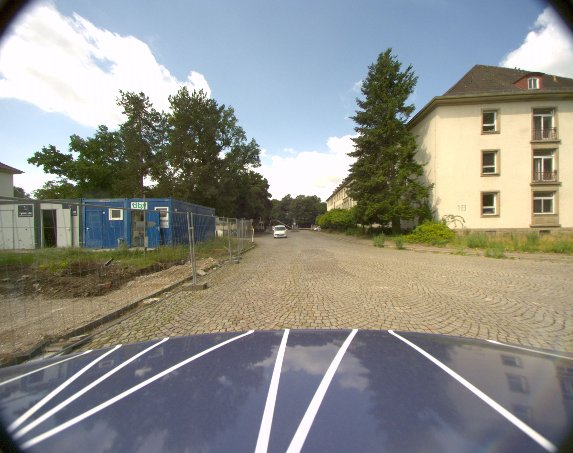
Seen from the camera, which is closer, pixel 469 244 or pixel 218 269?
pixel 218 269

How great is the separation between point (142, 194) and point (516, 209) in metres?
46.4

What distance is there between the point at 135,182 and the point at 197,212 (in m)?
25.2

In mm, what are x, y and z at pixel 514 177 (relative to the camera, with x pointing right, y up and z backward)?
(19095, 4301, -16937)

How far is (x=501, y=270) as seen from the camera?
7158 mm

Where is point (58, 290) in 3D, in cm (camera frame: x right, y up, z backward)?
(-631, -170, -555)

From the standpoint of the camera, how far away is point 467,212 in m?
17.2

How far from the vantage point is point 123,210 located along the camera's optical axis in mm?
10700

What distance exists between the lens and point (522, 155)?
55.3 ft

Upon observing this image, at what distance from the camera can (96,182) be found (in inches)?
1825

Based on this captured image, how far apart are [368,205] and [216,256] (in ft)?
43.5

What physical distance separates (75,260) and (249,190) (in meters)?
41.1

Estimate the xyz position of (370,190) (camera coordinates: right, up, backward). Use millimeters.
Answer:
(7572, 3514, -18397)

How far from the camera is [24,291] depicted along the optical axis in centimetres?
554

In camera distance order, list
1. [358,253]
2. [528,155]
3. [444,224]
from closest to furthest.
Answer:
[358,253] < [444,224] < [528,155]

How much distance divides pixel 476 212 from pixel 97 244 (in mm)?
27152

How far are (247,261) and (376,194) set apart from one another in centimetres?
1369

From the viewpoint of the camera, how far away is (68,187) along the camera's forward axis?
4523 centimetres

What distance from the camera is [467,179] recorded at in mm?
17108

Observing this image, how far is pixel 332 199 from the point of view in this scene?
71.1m

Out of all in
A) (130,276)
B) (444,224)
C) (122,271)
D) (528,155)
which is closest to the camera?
(130,276)

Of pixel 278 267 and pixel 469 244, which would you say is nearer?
pixel 278 267

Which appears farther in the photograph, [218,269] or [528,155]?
[528,155]
